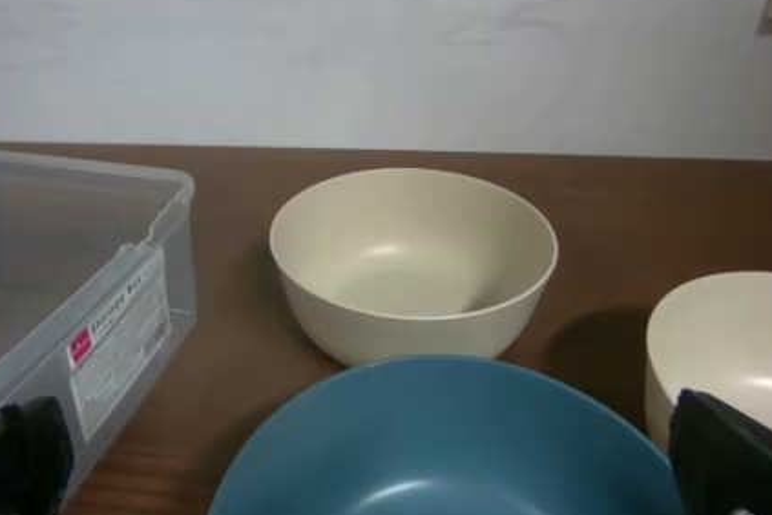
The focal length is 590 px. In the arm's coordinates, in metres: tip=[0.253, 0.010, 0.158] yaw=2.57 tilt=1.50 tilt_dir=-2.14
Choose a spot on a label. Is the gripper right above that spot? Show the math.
Label: pixel (114, 340)
Spot straight below the gripper: below the image
Offset right in the image: about -0.111 m
Offset up in the image: about 0.143 m
Image right, in the arm's axes = (cos(yaw), sin(yaw)) = (cos(2.57), sin(2.57)) = (-0.841, 0.541)
Image up, in the arm's axes = (-sin(yaw), cos(yaw)) = (-0.541, -0.841)
Move = offset right * image right + offset up * image up = -0.111 * (-0.841, 0.541) + 0.143 * (-0.541, -0.841) = (0.016, -0.180) m
New position = tip + move = (0.253, 0.010) + (0.016, -0.180) = (0.269, -0.170) m
Length of the move = sqrt(0.016^2 + (-0.180)^2) = 0.181 m
Lined up (within 0.02 m)? 0.181 >= 0.02, so no
